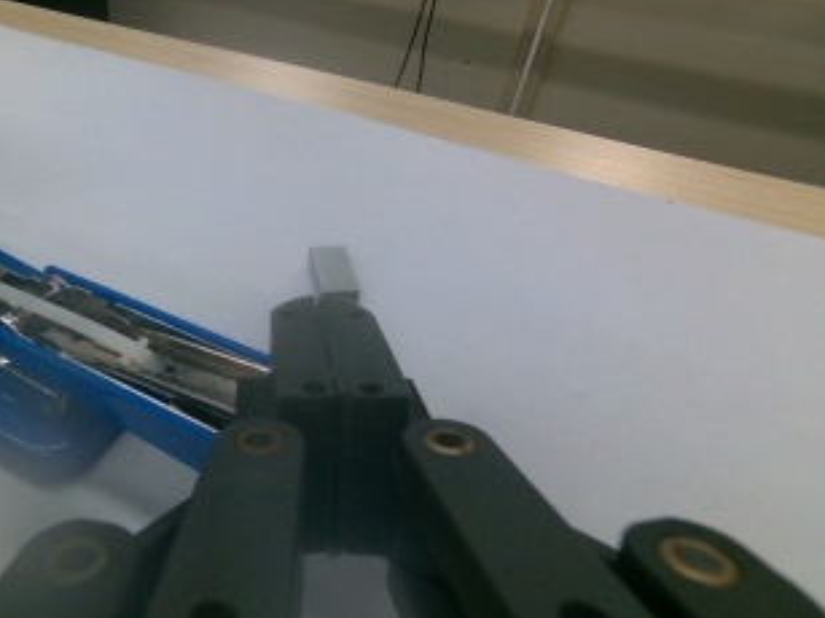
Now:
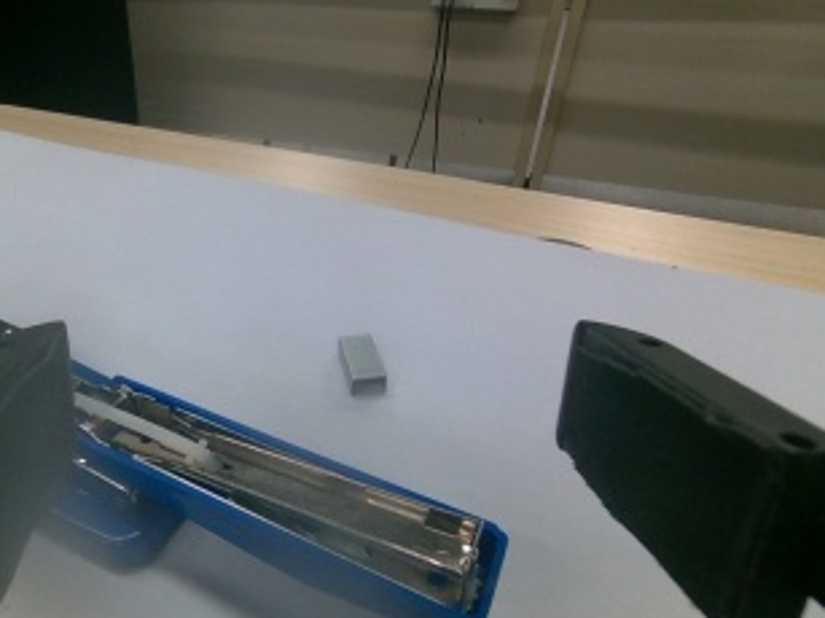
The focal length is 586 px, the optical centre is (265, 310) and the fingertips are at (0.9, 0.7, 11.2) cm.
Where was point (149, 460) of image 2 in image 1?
[77, 358]
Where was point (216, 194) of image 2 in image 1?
[186, 92]
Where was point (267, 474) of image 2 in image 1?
[216, 378]
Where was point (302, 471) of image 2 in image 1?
[257, 376]
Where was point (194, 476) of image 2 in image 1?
[132, 379]
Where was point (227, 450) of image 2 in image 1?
[171, 350]
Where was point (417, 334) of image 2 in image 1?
[396, 249]
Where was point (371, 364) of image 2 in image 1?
[344, 277]
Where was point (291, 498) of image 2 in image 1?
[241, 404]
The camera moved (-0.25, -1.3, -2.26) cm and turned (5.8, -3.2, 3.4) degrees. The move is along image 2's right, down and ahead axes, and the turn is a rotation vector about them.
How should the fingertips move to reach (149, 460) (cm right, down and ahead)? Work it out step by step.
Match in image 1: (77, 358)
Lens distortion: small
Corrected for the turn = (77, 358) rotated by (-5.8, 3.2, -3.4) degrees = (115, 427)
Disparity in x = 115 - 149 = -34 px
Pixels from centre = 115 - 265 = -150 px
Depth = (focal length × move right - pixels from centre × move ahead) / disparity = (586 × (-0.25) - (-150) × (-2.26)) / (-34) = (-146.5 - 339) / (-34) = -485.5 / (-34) = 14.3 cm
Right of the camera = (x - centre x) × depth / focal length = (149 - 265) × 14.3 / 586 = -2.8 cm
Down from the camera = (y - centre y) × depth / focal length = (460 - 310) × 14.3 / 586 = 3.7 cm
Offset = (right, down, depth) - fingertips = (-2.8, 3.7, 14.3) - (0.9, 0.7, 11.2) = (-3.7, 3.0, 3.1) cm
If I closed now, would that point be between the fingertips? no
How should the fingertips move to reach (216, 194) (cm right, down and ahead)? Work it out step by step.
Match in image 1: (186, 92)
Lens distortion: small
Corrected for the turn = (186, 92) rotated by (-5.8, 3.2, -3.4) degrees = (210, 162)
Disparity in y = 162 - 194 = -32 px
Pixels from centre = 162 - 310 = -148 px
Depth = (focal length × move down - pixels from centre × move ahead) / disparity = (586 × (-1.3) - (-148) × (-2.26)) / (-32) = (-761.8 - 334.48) / (-32) = -1096.28 / (-32) = 34.3 cm
Right of the camera = (x - centre x) × depth / focal length = (216 - 265) × 34.3 / 586 = -2.9 cm
Down from the camera = (y - centre y) × depth / focal length = (194 - 310) × 34.3 / 586 = -6.8 cm
Offset = (right, down, depth) - fingertips = (-2.9, -6.8, 34.3) - (0.9, 0.7, 11.2) = (-3.8, -7.5, 23.1) cm
If I closed now, would that point be between the fingertips? no
